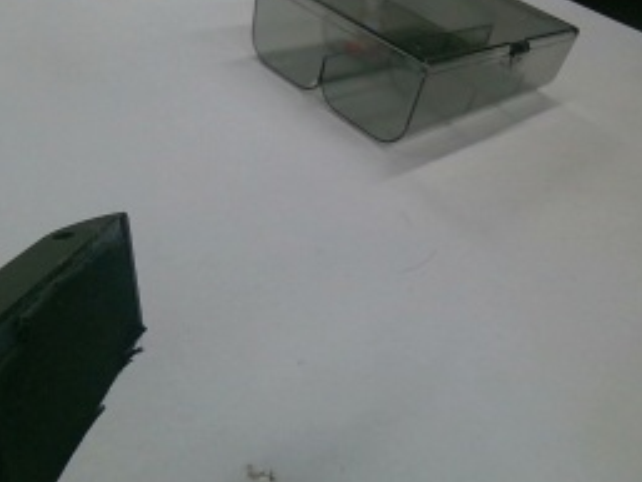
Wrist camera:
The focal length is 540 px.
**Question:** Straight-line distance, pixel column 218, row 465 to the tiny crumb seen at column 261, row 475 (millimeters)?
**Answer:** Straight line: 11 millimeters.

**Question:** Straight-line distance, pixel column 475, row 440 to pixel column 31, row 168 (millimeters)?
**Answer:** Straight line: 189 millimeters.

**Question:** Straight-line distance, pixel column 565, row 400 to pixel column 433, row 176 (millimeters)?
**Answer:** Straight line: 127 millimeters.

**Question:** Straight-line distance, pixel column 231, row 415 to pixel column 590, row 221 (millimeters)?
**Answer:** Straight line: 207 millimeters.

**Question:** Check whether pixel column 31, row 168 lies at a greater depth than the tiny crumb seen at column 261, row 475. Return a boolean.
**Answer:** True

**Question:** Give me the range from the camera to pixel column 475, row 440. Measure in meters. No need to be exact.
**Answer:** I'd say 0.16 meters.

